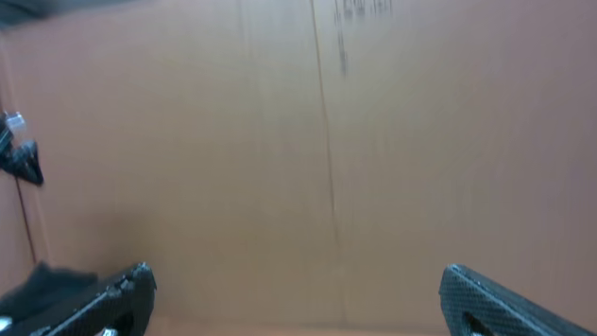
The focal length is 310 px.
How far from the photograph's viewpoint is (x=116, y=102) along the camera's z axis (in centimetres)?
73.0

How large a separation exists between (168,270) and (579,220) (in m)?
0.850

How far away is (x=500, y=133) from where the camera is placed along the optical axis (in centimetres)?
54.8

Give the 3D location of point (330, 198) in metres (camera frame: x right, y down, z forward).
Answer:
(0.065, 0.062, 0.633)

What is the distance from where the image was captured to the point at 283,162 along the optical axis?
2.118 feet

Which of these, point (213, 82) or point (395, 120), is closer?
point (395, 120)

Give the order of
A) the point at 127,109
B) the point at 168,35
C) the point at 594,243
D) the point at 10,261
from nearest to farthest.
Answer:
the point at 594,243, the point at 168,35, the point at 127,109, the point at 10,261

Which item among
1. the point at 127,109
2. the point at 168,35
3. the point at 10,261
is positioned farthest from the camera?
the point at 10,261

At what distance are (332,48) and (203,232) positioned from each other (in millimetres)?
490

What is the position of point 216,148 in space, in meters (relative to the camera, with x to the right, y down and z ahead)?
(-0.180, -0.044, 0.675)

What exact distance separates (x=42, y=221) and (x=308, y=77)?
2.726 feet

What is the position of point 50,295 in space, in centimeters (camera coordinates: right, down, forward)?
(-51.5, 26.5, 62.8)

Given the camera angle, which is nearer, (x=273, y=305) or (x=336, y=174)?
(x=336, y=174)

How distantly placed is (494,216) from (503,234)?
1.47 inches

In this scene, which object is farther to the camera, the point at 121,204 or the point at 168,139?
the point at 121,204

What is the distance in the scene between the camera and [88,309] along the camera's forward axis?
0.066 metres

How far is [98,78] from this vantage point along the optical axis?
73.6 cm

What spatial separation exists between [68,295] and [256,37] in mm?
676

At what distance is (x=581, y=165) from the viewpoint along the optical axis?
52.3 centimetres

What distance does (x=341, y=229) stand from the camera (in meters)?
0.635

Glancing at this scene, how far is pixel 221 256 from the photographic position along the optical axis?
2.307ft

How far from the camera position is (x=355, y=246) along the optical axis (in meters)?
0.632

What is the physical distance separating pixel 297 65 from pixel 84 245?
2.376ft
